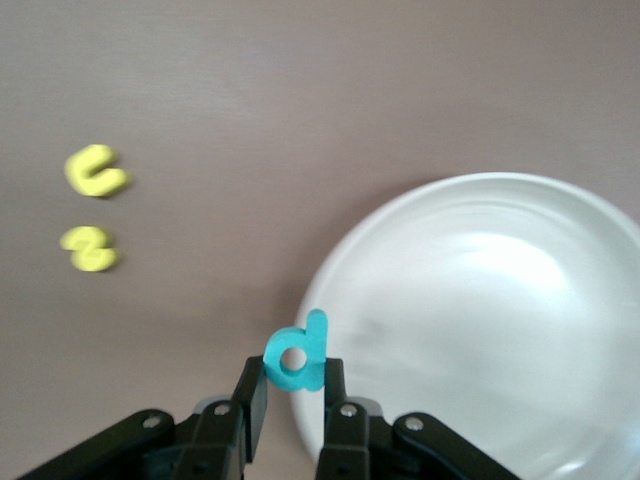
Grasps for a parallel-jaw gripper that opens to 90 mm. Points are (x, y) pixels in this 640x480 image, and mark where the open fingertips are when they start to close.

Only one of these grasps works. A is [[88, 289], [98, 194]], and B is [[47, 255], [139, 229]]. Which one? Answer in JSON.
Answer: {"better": "B", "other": "blocked"}

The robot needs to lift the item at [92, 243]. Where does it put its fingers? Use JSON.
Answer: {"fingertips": [[62, 262], [128, 233]]}

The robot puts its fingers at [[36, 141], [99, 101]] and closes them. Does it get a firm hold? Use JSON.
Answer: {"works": false, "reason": "misses"}

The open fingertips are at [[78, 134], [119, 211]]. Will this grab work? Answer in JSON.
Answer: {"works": true}

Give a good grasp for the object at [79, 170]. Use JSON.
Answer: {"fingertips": [[66, 195], [135, 150]]}

